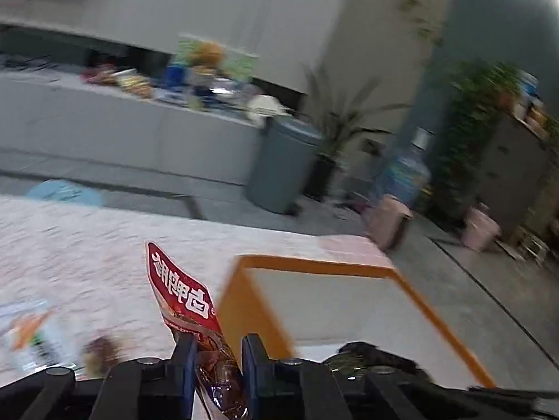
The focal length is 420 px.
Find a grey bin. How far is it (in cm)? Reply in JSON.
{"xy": [289, 148], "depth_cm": 171.1}
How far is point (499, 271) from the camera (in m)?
2.280
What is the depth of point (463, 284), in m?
1.899
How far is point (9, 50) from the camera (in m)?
1.579
